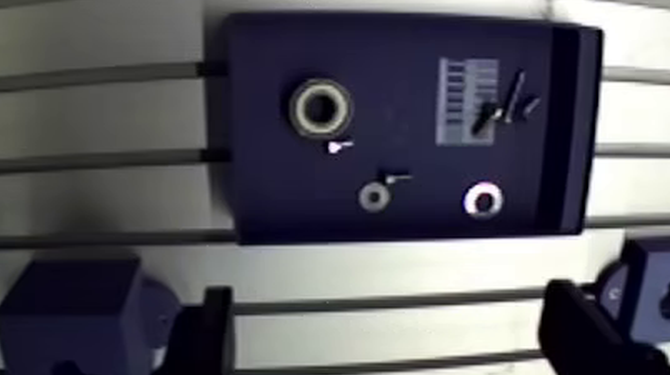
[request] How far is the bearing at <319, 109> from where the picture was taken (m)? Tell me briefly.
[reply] Looking through the camera, the bearing at <319, 109> is about 0.352 m away.
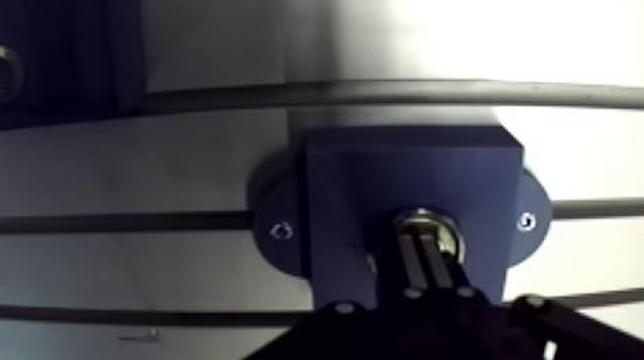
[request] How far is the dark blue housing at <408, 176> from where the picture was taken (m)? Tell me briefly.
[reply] Looking through the camera, the dark blue housing at <408, 176> is about 0.174 m away.
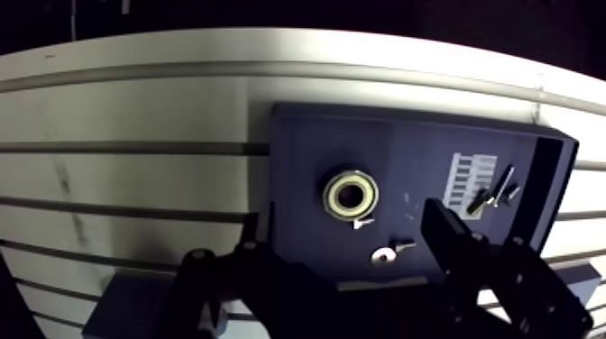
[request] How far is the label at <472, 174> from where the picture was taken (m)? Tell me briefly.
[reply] Looking through the camera, the label at <472, 174> is about 0.211 m away.
